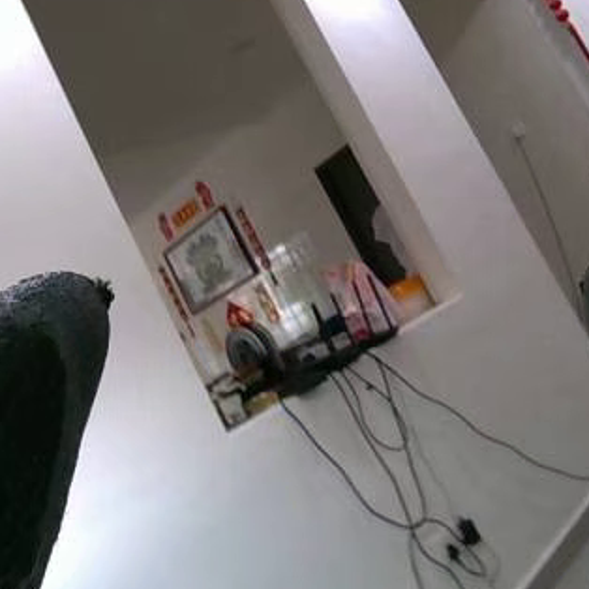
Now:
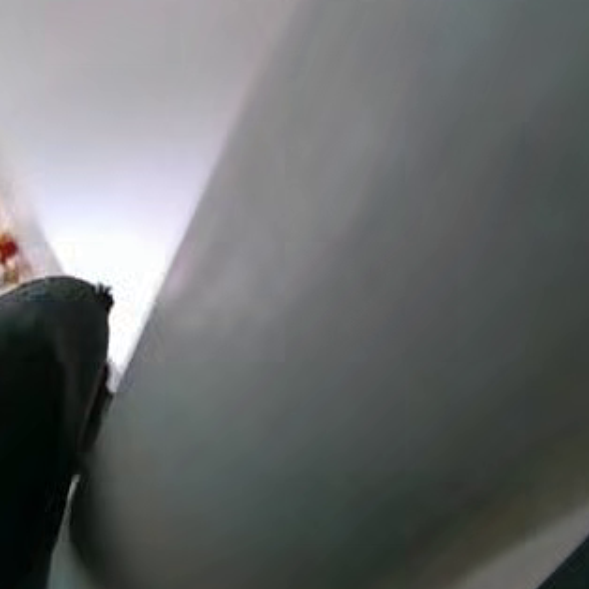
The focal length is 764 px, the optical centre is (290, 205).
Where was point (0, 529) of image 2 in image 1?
on the gripper
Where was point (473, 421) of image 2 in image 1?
out of view
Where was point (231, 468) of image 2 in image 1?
out of view
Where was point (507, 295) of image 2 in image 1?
out of view
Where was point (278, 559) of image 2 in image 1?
out of view
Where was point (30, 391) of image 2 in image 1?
on the gripper
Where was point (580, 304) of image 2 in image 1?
out of view
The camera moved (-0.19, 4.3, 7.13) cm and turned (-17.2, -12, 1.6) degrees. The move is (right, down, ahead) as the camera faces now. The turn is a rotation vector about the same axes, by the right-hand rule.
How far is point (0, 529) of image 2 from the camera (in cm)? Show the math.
In image 1: it moves with the camera, so can't triangulate
Depth by eye ≈ 6.8 cm
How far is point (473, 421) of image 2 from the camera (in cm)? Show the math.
In image 1: out of view, so can't triangulate
Depth by eye ≈ 6.2 cm
